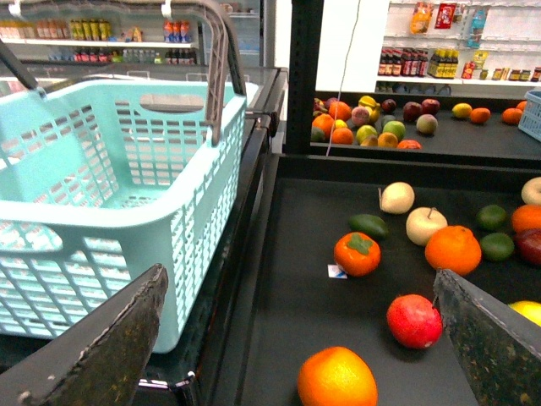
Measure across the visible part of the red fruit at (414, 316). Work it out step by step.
Actual span ~ 7.9 cm
Edges: (414, 294), (414, 348)
Apparent span = 348 - 294 = 54 px
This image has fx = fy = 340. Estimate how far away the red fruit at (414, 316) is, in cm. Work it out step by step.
Distance from the camera = focal length * actual span / apparent span = 340 * 7.9 / 54 = 49.7 cm
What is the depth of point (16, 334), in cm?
30.1
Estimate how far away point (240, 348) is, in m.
0.43
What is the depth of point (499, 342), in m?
0.07
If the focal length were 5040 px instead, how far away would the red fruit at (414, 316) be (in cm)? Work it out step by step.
Distance from the camera = focal length * actual span / apparent span = 5040 * 7.9 / 54 = 737.3 cm
